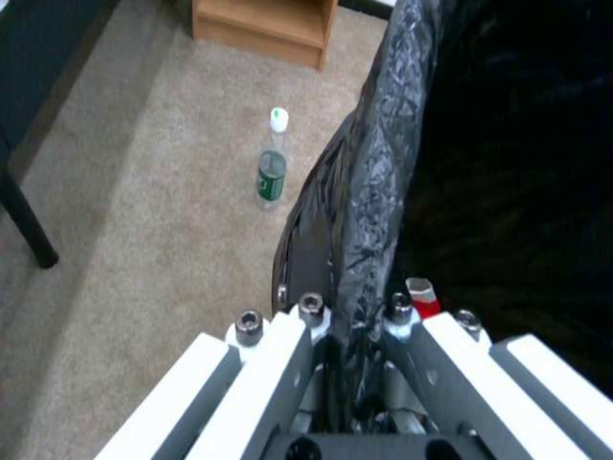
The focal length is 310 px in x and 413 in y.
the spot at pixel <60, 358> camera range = 46.2 cm
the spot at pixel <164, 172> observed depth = 65.4 cm
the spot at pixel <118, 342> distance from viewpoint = 49.1 cm
